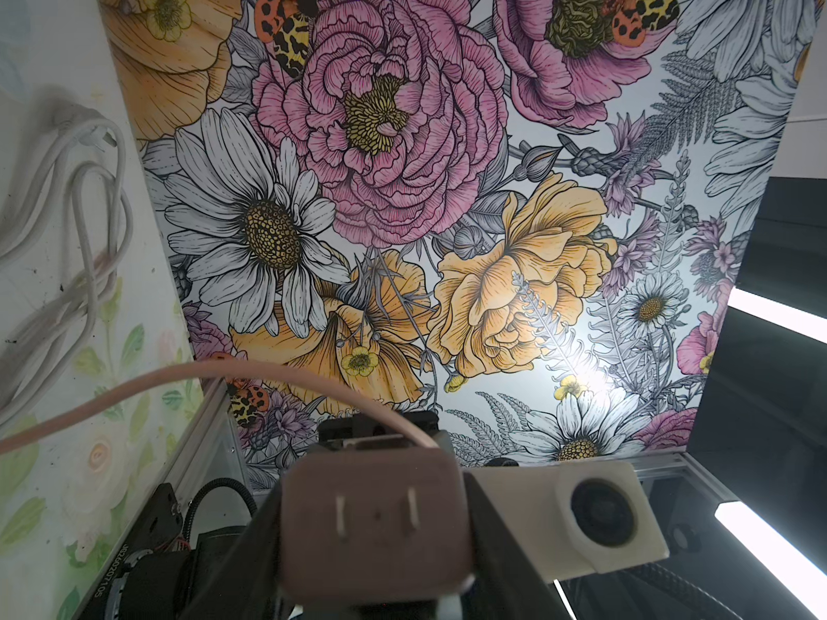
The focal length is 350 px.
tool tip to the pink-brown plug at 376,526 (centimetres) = 2
